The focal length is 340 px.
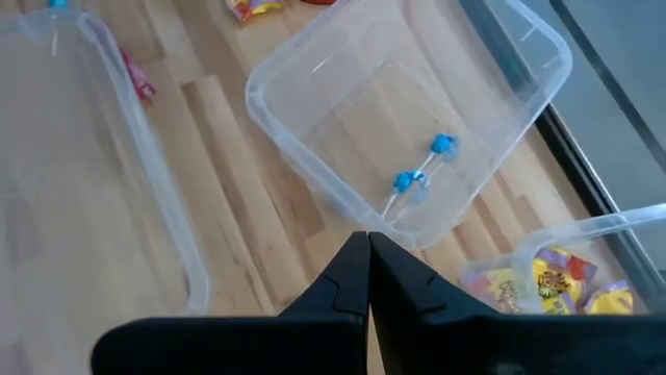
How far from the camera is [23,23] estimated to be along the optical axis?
1.289ft

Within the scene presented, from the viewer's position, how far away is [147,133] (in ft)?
1.254

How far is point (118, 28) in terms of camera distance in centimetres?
40.8

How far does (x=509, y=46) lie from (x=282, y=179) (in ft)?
1.201

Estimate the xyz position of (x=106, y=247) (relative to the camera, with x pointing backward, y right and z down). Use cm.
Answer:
(-34.8, -24.2, 6.1)

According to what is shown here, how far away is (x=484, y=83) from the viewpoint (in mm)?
464

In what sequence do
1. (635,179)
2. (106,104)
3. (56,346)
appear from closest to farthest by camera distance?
1. (56,346)
2. (106,104)
3. (635,179)

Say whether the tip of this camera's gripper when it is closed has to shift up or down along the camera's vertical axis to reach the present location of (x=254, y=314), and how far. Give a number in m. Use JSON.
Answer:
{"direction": "down", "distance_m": 0.113}

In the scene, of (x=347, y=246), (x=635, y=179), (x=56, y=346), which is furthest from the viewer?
(x=635, y=179)

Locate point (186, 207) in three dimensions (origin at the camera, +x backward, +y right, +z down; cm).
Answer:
(-36.9, -16.7, 2.1)

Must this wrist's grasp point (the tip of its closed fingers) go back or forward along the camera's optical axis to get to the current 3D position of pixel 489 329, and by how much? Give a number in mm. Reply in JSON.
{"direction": "back", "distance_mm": 72}

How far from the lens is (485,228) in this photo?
1.363 ft

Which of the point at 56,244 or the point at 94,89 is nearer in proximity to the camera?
the point at 56,244

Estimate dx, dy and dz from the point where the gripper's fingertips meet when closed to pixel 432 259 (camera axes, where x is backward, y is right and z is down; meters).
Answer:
(-0.287, 0.098, 0.065)

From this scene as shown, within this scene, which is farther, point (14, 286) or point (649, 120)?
point (649, 120)

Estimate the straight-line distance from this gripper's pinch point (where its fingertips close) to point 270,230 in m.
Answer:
0.283

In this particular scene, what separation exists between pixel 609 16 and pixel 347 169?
2.104 meters

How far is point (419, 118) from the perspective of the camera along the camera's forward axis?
43.8cm

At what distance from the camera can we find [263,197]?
0.384m

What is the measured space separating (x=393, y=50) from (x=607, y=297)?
0.405 meters

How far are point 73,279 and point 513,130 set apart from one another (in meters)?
0.445

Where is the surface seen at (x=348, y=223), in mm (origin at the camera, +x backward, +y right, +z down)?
(-391, 10, 40)

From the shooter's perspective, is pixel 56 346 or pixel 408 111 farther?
pixel 408 111

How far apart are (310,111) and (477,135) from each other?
22.0cm

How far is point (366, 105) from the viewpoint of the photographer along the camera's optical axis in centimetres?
43.1

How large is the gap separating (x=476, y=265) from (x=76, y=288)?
43.2 centimetres

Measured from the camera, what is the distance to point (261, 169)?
39.1cm
